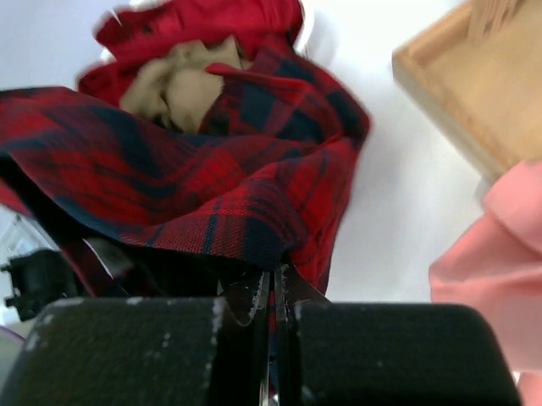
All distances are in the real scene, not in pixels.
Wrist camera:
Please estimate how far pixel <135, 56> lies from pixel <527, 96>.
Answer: 44.7 cm.
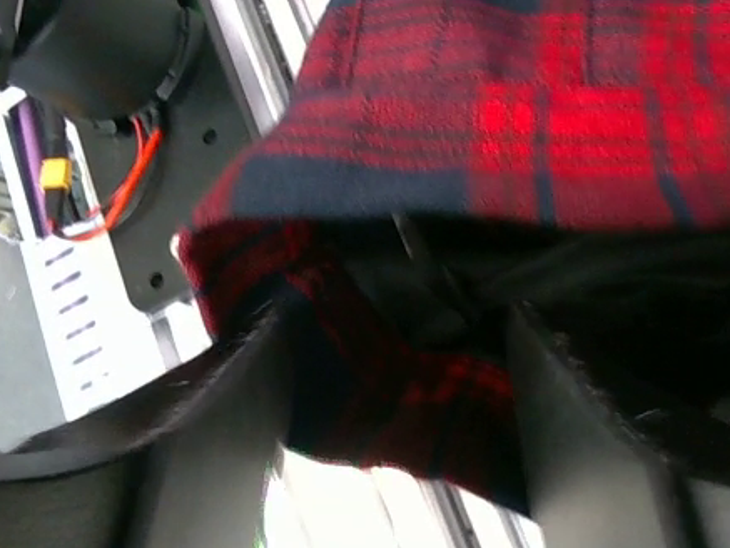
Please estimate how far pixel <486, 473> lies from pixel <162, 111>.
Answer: 19.2 cm.
